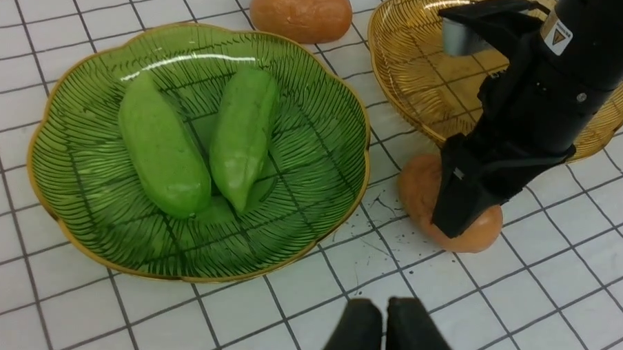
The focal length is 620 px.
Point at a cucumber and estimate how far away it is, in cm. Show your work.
Location: (160, 142)
Opposite edges: (131, 159), (190, 133)
Apparent size = √((190 − 131)² + (159 − 133)²) = 64 px
Real size ≈ 4.5 cm
Distance = focal length × real size ÷ apparent size = 620 × 4.5 ÷ 64 = 43.6 cm
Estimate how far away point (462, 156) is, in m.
0.37
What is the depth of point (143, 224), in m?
0.46
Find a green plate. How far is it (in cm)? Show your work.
Location: (221, 245)
Opposite edges: (28, 152), (367, 152)
Apparent size = 367 − 28 = 339 px
Real size ≈ 24.4 cm
Distance = focal length × real size ÷ apparent size = 620 × 24.4 ÷ 339 = 44.6 cm
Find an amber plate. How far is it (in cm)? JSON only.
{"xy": [429, 80], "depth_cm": 60.3}
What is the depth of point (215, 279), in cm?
41.2
